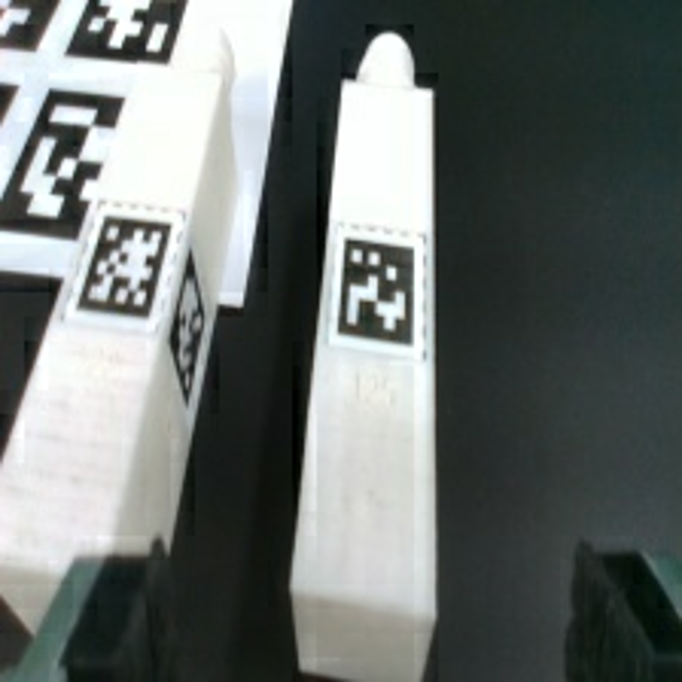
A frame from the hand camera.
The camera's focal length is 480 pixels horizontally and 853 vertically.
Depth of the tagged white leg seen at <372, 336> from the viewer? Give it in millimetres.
122 mm
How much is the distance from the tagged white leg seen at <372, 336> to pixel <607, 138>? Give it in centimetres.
13.7 cm
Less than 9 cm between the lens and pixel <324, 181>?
no
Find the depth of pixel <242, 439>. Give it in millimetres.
148 mm
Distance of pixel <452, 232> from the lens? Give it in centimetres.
18.1 cm
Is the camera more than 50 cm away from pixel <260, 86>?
no
